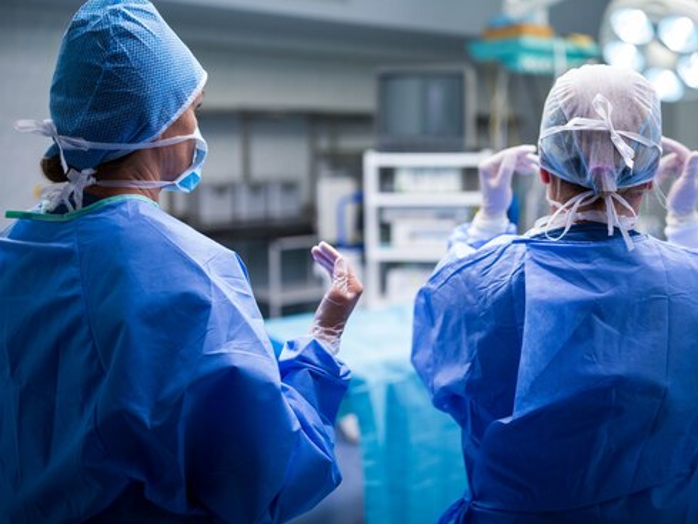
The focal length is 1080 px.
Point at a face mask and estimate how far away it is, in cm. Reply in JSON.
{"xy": [89, 173], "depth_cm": 151.2}
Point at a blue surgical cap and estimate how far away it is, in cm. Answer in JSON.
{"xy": [120, 76], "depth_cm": 150.0}
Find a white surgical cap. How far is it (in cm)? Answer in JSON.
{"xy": [601, 129], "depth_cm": 157.6}
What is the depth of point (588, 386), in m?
1.539
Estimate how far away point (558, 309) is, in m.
1.552
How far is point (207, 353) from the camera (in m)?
1.429
